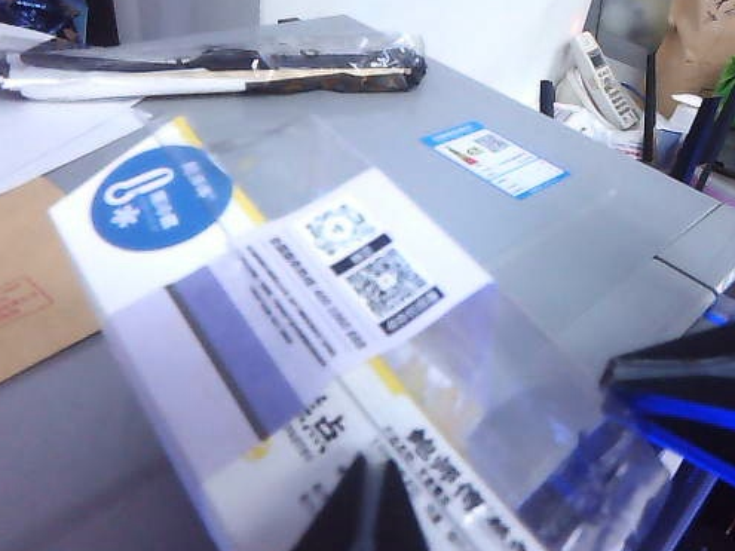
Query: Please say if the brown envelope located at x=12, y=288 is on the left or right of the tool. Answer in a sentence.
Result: For the brown envelope located at x=12, y=288, it's left.
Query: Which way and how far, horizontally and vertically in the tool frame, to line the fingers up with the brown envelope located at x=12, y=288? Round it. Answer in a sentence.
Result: The alignment correction needed for the brown envelope located at x=12, y=288 in the gripper's frame is 12 centimetres to the left and 4 centimetres down.
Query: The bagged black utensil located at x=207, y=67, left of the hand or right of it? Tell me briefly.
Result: Left!
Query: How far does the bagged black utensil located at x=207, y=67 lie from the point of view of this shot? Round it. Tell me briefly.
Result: Approximately 34 centimetres.
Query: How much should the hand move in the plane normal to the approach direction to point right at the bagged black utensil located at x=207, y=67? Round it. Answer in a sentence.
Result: It's 11 centimetres to the left and 3 centimetres down.
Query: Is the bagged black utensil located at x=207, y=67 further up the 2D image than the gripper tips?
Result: Yes.
